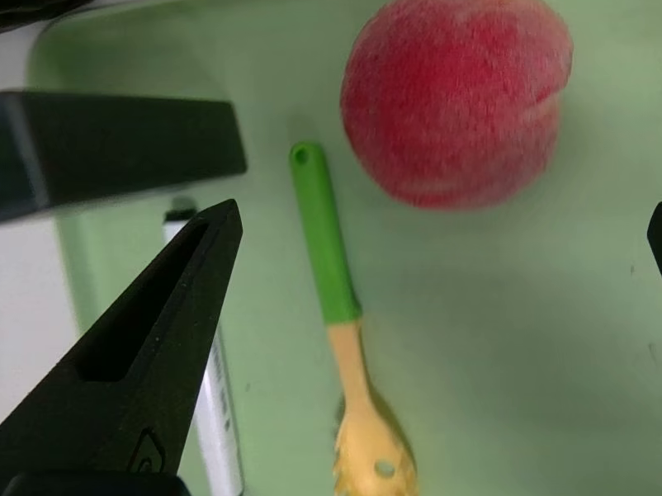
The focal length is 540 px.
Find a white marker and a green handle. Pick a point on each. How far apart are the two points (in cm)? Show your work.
White marker: at (214, 416), depth ≈ 25.8 cm
Green handle: at (342, 311), depth ≈ 22.4 cm
Offset in the image plane ≈ 8.6 cm
Depth offset = 25.8 - 22.4 = 3.4 cm
Straight-line distance = √(offset in the image plane² + depth offset²) = √(8.6² + 3.4²) = 9.2 cm
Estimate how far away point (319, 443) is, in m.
0.257
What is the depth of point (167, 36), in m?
0.236
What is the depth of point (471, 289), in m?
0.218
